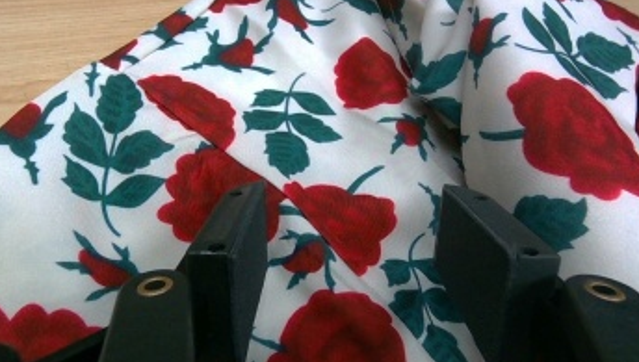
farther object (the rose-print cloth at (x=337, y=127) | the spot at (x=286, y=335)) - the rose-print cloth at (x=337, y=127)
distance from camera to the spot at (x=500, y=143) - 0.112 metres
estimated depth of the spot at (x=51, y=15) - 0.135 metres
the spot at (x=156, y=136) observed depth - 0.116 metres
